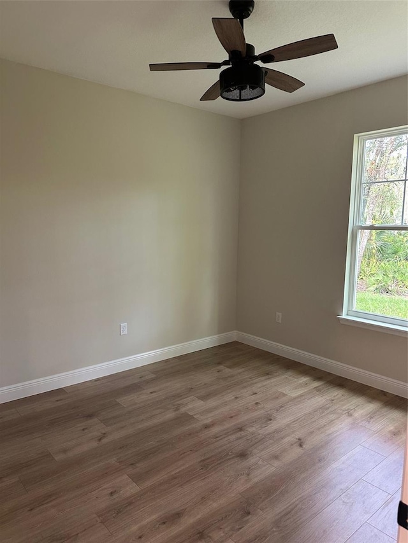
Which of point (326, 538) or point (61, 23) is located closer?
point (326, 538)

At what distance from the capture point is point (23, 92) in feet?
9.37

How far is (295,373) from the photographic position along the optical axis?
3.63 m

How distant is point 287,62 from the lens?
9.07 ft

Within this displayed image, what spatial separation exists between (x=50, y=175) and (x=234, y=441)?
247cm

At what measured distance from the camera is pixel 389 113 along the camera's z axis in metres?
3.09

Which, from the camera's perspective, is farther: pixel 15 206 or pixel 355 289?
pixel 355 289

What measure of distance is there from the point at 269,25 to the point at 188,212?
6.69 feet

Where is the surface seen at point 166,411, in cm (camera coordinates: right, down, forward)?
(-29, 108, 287)

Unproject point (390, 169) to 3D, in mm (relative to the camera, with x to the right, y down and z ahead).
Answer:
(1598, -880, 3203)

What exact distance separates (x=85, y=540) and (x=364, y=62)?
11.2 ft

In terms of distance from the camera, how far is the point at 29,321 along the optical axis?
9.96 feet

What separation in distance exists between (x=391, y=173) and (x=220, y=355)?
245 centimetres

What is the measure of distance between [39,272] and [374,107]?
3132 millimetres

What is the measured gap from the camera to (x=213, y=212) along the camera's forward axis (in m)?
4.24

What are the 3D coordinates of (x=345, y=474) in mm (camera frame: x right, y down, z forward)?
(821, 1183, 2174)

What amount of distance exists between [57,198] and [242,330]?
8.58 ft

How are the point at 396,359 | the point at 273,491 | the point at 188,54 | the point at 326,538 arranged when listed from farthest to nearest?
the point at 396,359 > the point at 188,54 > the point at 273,491 > the point at 326,538

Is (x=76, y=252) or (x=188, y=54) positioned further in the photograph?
(x=76, y=252)

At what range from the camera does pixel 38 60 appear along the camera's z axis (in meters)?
2.77

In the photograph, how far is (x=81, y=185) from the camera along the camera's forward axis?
322 cm

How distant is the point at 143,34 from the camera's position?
234cm

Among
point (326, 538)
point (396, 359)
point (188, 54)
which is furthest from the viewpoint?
point (396, 359)
